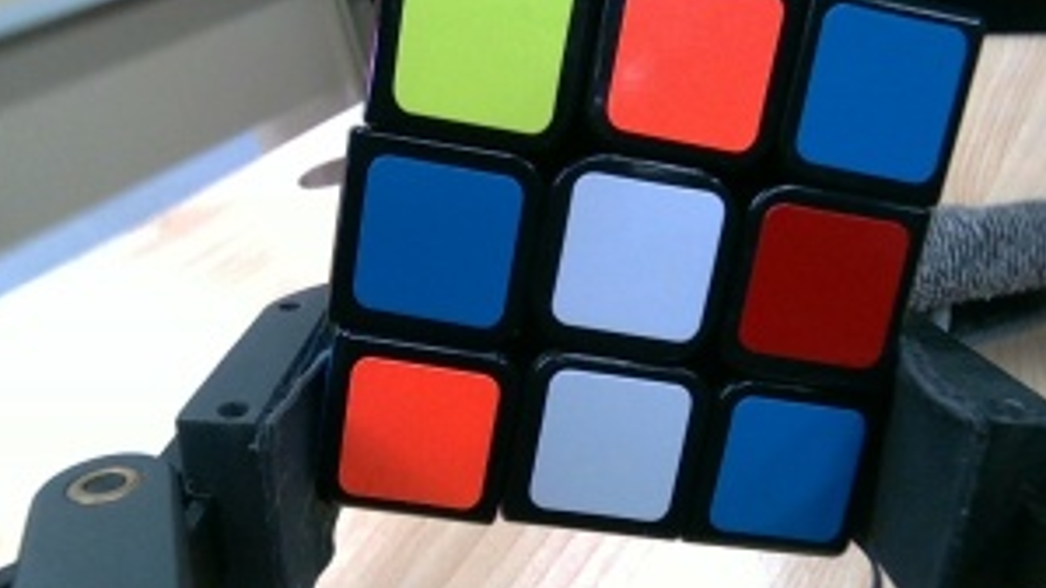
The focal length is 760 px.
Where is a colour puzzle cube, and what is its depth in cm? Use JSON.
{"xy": [652, 145], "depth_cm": 8.0}
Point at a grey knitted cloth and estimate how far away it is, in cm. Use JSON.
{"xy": [1016, 257], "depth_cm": 21.5}
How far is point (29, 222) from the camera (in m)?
1.428
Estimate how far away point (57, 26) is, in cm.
139.9
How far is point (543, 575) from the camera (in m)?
0.200
